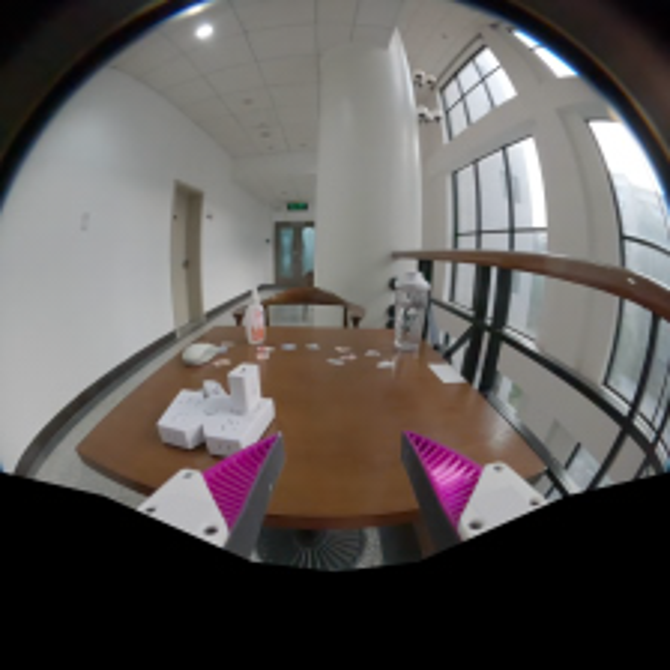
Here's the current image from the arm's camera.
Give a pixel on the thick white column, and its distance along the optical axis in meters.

(x=366, y=166), 1.49 m

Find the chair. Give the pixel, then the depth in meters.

(x=306, y=297), 1.38 m

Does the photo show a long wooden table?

yes

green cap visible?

no

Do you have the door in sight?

yes

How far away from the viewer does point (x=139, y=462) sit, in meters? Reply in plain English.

That's 0.22 m.

